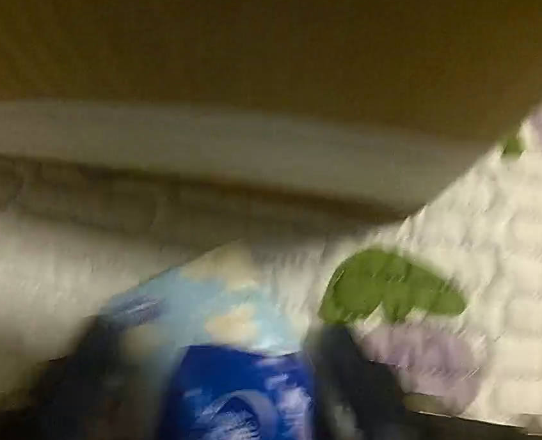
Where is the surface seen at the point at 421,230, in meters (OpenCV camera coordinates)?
(0.053, 0.004, 0.133)

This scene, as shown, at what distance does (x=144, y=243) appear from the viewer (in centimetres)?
13.3

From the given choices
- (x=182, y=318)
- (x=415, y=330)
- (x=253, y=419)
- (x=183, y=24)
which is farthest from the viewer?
(x=415, y=330)

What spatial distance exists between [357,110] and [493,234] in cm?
9.5

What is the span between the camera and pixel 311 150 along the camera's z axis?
8.5cm

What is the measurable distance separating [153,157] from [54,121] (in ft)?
0.092

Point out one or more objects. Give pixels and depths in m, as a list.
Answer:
- cardboard box (196, 16): 0.049 m
- blue tissue pack (234, 387): 0.083 m

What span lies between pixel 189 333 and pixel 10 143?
81 millimetres

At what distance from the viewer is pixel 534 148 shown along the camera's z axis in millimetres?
135

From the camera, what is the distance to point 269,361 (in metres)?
0.090

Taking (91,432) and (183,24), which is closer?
(183,24)

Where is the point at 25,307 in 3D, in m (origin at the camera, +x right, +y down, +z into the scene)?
(-0.090, 0.033, 0.122)

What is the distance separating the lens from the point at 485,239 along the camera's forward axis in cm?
12.9

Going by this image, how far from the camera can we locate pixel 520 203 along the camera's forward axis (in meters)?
0.130

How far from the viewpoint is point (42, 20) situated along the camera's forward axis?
5.0 cm

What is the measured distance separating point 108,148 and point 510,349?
0.145 m

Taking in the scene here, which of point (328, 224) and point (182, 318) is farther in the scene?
point (328, 224)

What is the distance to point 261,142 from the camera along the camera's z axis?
84 mm
